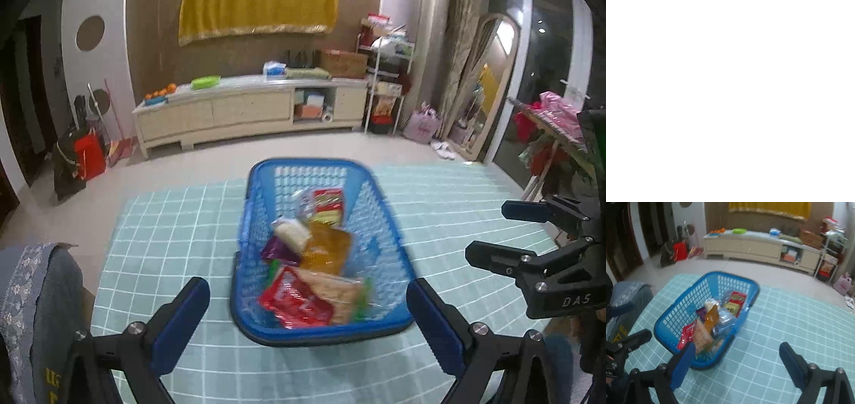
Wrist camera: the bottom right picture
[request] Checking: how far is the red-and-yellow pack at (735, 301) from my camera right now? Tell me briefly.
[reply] Measured from the camera, the red-and-yellow pack at (735, 301) is 336 millimetres away.
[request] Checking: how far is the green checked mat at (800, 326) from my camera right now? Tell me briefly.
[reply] Measured from the camera, the green checked mat at (800, 326) is 336 millimetres away.
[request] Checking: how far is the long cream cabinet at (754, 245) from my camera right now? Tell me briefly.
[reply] Measured from the camera, the long cream cabinet at (754, 245) is 1349 millimetres away.
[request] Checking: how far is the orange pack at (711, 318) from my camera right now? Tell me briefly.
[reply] Measured from the camera, the orange pack at (711, 318) is 275 millimetres away.
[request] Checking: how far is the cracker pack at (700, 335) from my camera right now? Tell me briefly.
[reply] Measured from the camera, the cracker pack at (700, 335) is 261 millimetres away.
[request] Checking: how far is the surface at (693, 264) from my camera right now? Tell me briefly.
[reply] Measured from the camera, the surface at (693, 264) is 1615 millimetres away.
